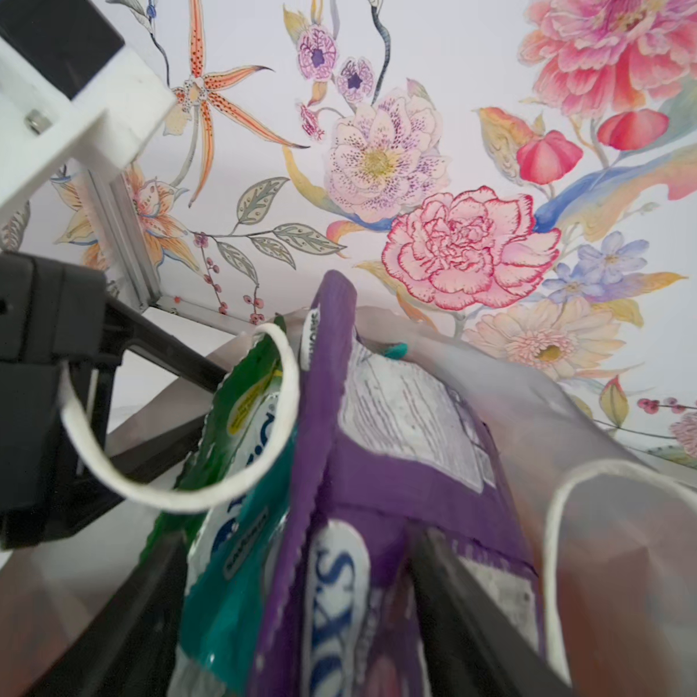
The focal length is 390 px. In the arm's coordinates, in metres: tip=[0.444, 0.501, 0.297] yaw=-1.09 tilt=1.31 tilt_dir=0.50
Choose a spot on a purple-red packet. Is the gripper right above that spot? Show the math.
Purple-red packet: at (324, 625)
Where the gripper would land: (291, 552)
Offset right in the picture ≈ 0.008 m
Offset up in the picture ≈ -0.015 m
Picture right, in the arm's axes = (cos(yaw), sin(yaw)) = (cos(-1.09), sin(-1.09)) = (0.462, -0.887)
Picture up, in the arm's axes = (-sin(yaw), cos(yaw)) = (0.887, 0.462)
Move = offset right × picture right + offset up × picture up = 0.008 × (0.462, -0.887) + (-0.015) × (0.887, 0.462) = (-0.010, -0.014) m
New position = tip + move = (0.444, 0.501) + (-0.010, -0.014) = (0.434, 0.487) m
Length of the move = √((-0.010)² + (-0.014)²) = 0.017 m
Lined up (within 0.02 m)? 0.017 < 0.02, so yes
